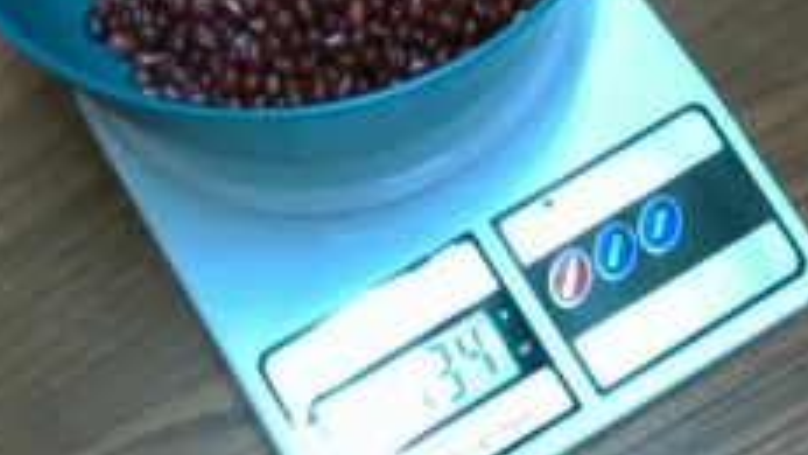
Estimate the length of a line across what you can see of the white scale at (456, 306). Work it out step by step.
Physical span ≈ 15.1 cm
Edges: (218, 340), (689, 65)
Apparent span = √((689 − 218)² + (340 − 65)²) = 545 px
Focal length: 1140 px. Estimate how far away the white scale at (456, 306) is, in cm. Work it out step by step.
Depth = focal length × physical span / apparent span = 1140 × 15.1 / 545 = 31.6 cm
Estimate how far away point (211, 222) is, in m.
0.314
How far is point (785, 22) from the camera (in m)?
0.343
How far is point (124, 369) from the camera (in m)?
0.329
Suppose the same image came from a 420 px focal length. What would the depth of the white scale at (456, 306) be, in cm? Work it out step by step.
Depth = focal length × physical span / apparent span = 420 × 15.1 / 545 = 11.6 cm
